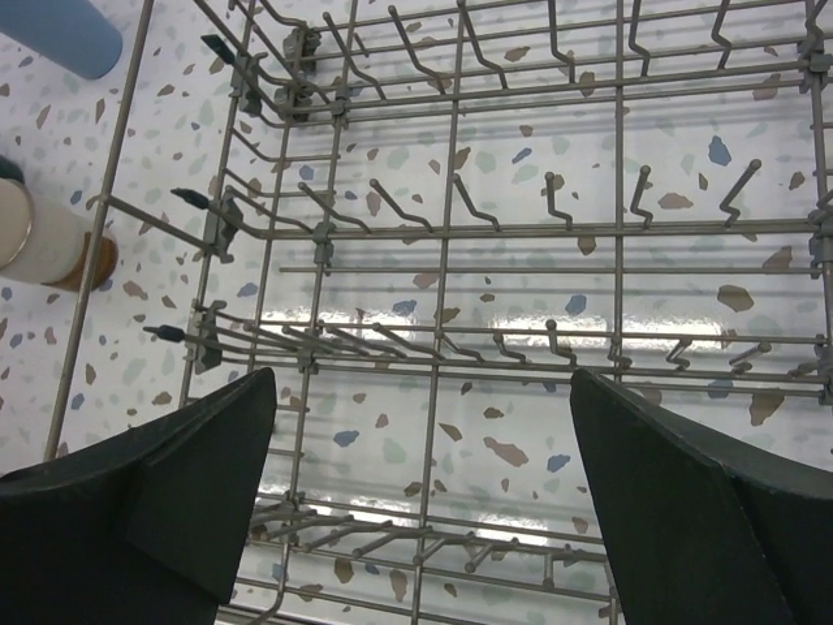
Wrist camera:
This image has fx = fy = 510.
How far forward must the end effector still travel before its fingertips come level with the cup at (44, 240)? (Unit: centimeters)
Answer: Approx. 21.8 cm.
Work out how far left or right the cup at (44, 240) is from the claw. (Unit: centimeters)
Answer: Estimate: 29.7 cm to the left.
